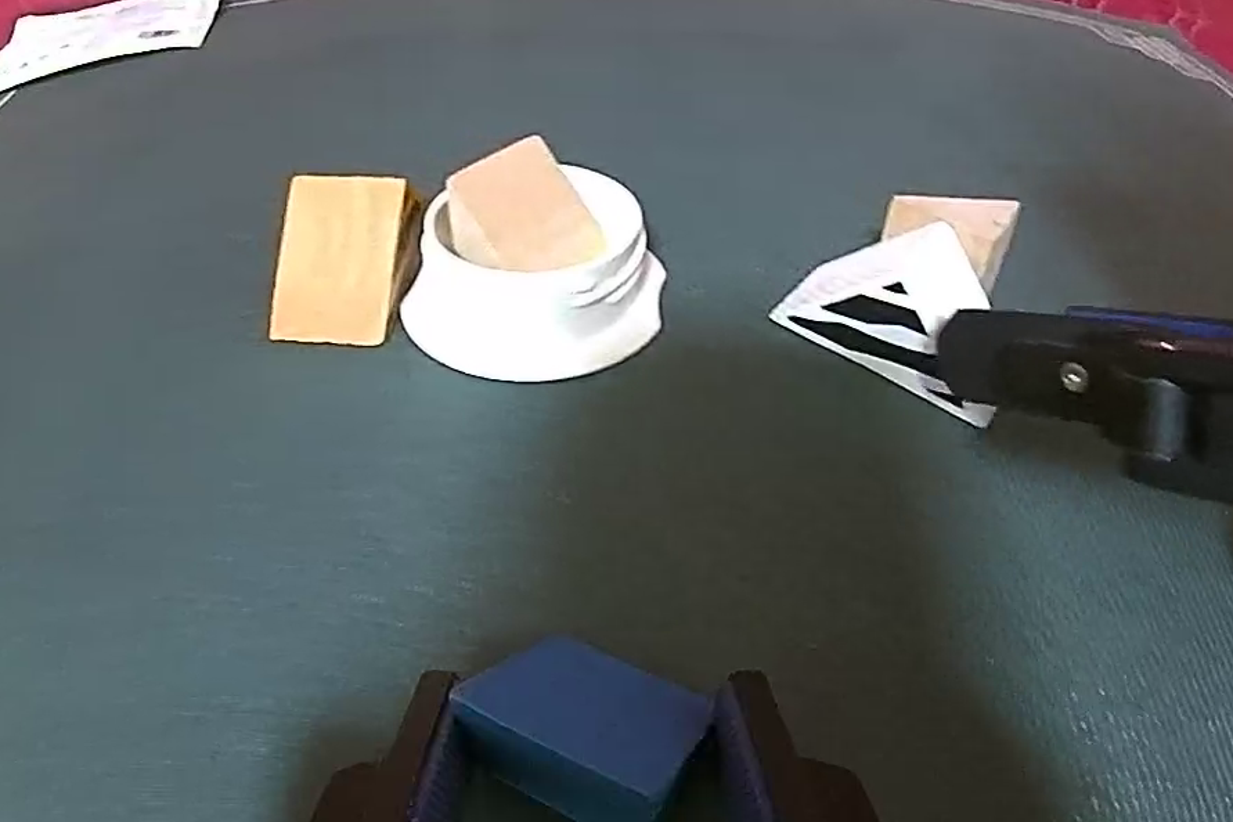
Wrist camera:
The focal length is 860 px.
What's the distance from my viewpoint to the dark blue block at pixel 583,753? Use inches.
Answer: 4.1 in.
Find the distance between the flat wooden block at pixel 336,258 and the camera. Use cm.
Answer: 19.1 cm.
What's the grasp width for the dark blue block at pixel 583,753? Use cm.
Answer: 3.1 cm.
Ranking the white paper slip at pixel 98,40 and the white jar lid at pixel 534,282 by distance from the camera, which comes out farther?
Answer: The white paper slip.
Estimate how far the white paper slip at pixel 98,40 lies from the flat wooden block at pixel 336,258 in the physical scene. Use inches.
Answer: 12.2 in.
